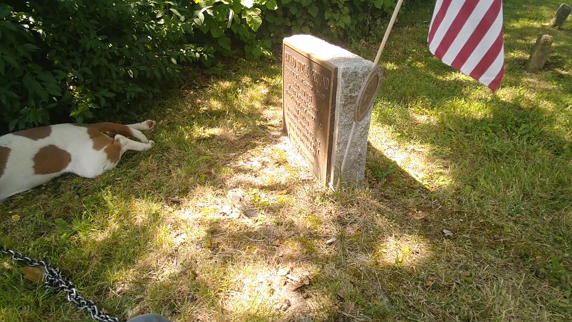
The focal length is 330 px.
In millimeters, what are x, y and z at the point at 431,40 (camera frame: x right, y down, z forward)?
(939, -778, 2145)

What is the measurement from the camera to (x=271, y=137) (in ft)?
12.8

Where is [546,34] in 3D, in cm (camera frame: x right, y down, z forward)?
(392, -190, 500)

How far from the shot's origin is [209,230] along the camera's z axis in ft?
8.62

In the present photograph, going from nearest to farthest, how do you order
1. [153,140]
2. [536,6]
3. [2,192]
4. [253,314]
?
1. [253,314]
2. [2,192]
3. [153,140]
4. [536,6]

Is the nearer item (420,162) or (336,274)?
(336,274)

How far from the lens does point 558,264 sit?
221cm

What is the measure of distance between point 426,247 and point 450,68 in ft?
13.7

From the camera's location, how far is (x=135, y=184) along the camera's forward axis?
3129mm

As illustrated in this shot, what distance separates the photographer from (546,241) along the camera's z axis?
2.42 meters

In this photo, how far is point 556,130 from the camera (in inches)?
143

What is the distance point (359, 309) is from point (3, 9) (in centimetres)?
359

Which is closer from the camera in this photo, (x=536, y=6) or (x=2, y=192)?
(x=2, y=192)

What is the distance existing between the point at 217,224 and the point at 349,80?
152cm

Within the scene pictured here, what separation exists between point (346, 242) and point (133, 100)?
3.36m

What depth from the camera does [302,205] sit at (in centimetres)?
282

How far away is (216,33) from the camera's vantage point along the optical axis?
5.10 m

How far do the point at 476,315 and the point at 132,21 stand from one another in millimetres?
4307

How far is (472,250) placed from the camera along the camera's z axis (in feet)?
7.84

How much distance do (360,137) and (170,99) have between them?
10.2ft

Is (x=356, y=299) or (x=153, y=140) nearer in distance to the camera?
(x=356, y=299)

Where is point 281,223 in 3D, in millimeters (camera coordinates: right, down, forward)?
(-34, 502, 2674)

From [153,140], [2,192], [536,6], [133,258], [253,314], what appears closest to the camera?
[253,314]
